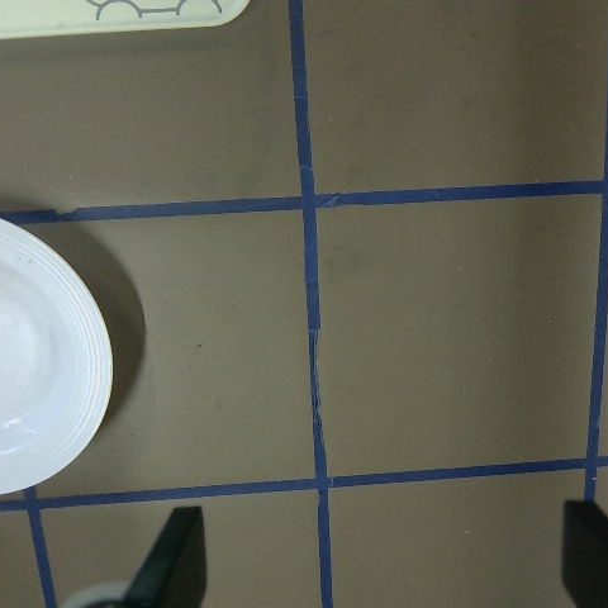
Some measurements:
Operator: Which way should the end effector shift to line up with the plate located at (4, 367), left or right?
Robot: Left.
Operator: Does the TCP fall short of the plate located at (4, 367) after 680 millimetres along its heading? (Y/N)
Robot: N.
